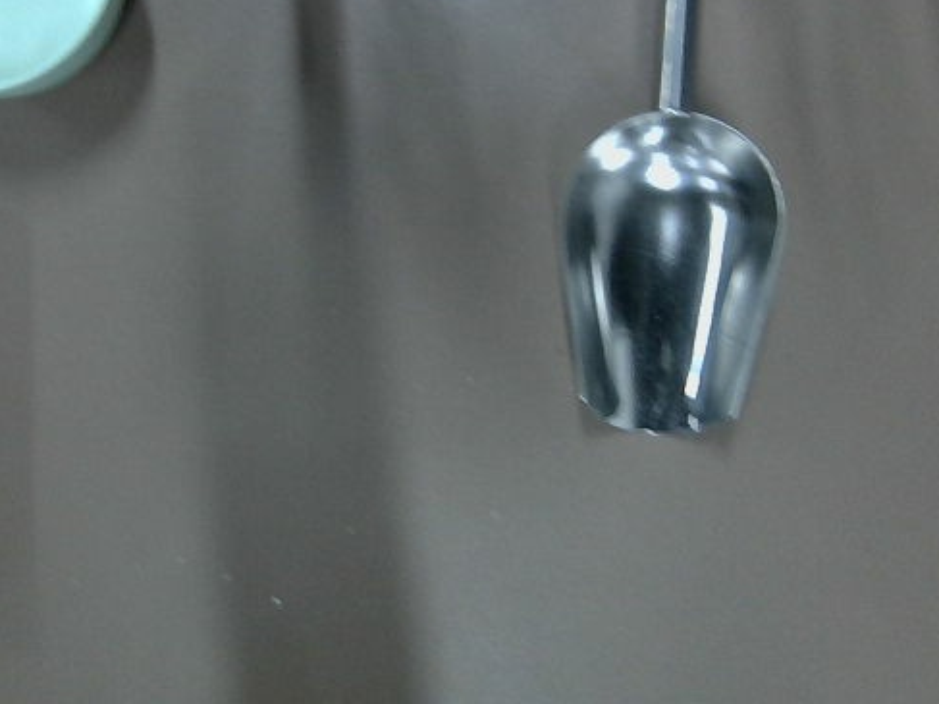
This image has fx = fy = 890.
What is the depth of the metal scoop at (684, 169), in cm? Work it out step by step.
Actual size ≈ 8.6 cm
Opposite edges: (580, 162), (775, 176)
Size in pixels = √((775 − 580)² + (176 − 162)²) = 196 px
Depth = focal length × actual size / size in pixels = 890 × 8.6 / 196 = 39.1 cm
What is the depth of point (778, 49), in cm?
44.7
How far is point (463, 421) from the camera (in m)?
0.435
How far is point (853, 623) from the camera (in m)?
0.407
